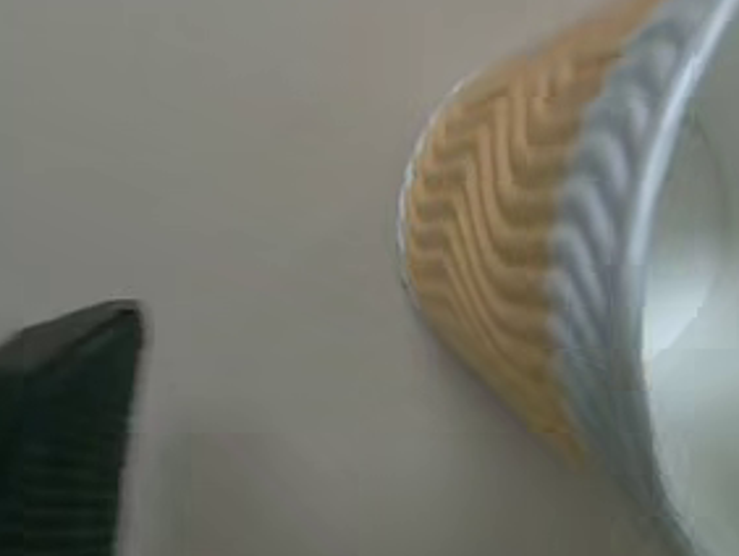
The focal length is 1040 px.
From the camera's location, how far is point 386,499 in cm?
15.1

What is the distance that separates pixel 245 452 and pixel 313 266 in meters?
0.027

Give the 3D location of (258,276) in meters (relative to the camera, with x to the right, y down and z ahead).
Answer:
(-0.016, 0.000, 0.144)

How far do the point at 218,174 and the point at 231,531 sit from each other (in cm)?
4.9

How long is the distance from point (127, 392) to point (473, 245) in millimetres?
40

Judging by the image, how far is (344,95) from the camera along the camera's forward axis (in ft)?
0.481

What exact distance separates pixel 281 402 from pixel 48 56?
0.057 m

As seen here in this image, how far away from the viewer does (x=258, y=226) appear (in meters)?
0.144

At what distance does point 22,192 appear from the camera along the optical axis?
135 millimetres

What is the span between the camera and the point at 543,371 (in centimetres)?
9.7

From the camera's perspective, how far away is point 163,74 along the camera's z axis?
0.457ft

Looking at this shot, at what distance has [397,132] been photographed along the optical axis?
5.86 inches

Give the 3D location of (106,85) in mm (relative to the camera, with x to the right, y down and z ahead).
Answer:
(-35, -26, 137)

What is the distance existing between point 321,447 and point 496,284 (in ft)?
0.169

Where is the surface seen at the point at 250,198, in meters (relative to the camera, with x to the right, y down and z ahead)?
(-0.017, -0.011, 0.144)

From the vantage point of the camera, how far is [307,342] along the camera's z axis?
147mm

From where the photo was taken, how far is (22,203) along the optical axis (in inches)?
5.32

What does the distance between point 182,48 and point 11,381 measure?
0.073 metres
